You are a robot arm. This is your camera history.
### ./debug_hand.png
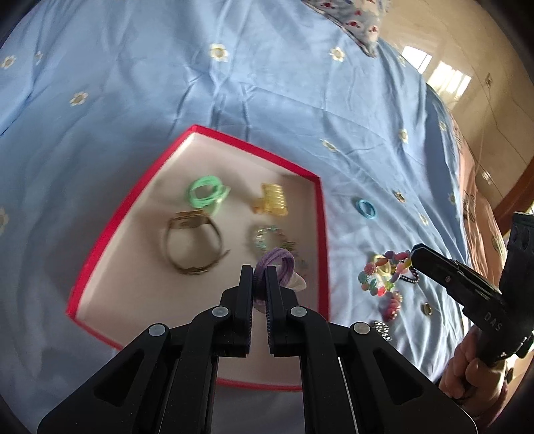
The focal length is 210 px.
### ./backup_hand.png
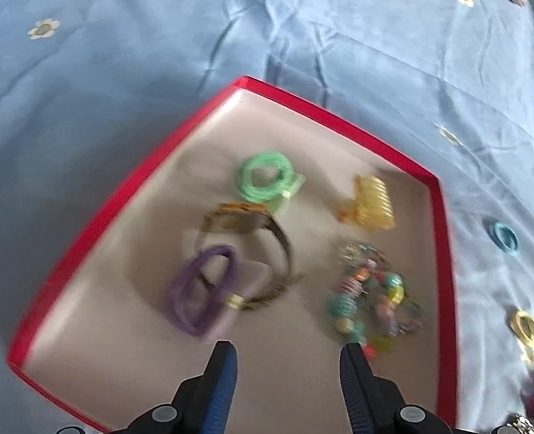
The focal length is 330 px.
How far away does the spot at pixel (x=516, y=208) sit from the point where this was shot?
Around 350mm.

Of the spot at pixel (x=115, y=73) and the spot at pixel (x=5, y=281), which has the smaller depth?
The spot at pixel (x=5, y=281).

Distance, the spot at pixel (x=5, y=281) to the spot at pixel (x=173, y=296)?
Around 102mm.

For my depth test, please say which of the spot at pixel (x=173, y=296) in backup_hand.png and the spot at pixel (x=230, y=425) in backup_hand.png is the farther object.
The spot at pixel (x=173, y=296) in backup_hand.png.

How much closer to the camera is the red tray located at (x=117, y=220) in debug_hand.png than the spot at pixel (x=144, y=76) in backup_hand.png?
168mm.

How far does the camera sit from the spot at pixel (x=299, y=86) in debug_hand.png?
Around 421mm.

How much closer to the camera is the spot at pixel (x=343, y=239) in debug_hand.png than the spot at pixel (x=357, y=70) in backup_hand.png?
144mm.

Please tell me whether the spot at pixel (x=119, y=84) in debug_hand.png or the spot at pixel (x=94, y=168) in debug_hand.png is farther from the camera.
The spot at pixel (x=119, y=84) in debug_hand.png.

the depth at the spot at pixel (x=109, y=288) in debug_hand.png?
Around 136mm.

